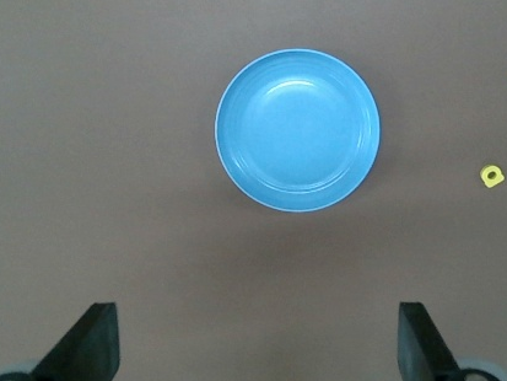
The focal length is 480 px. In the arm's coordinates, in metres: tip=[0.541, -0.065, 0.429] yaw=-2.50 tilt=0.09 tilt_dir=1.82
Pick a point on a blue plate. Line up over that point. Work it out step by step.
Blue plate: at (298, 116)
Going straight down, the gripper lands at: (293, 124)
Error right in the picture ≈ 0.007 m
Error up in the picture ≈ 0.010 m
Picture right, in the arm's axes = (cos(yaw), sin(yaw)) = (cos(-2.50), sin(-2.50)) = (-0.801, -0.598)
Picture up, in the arm's axes = (-sin(yaw), cos(yaw)) = (0.598, -0.801)
Move = error right * picture right + error up * picture up = 0.007 * (-0.801, -0.598) + 0.010 * (0.598, -0.801) = (0.000, -0.012) m
Goal = tip + move = (0.541, -0.065) + (0.000, -0.012) = (0.541, -0.077) m
Distance to move = sqrt(0.000^2 + (-0.012)^2) = 0.012 m
Lined up before moving (within 0.02 m)? 0.012 < 0.02, so yes
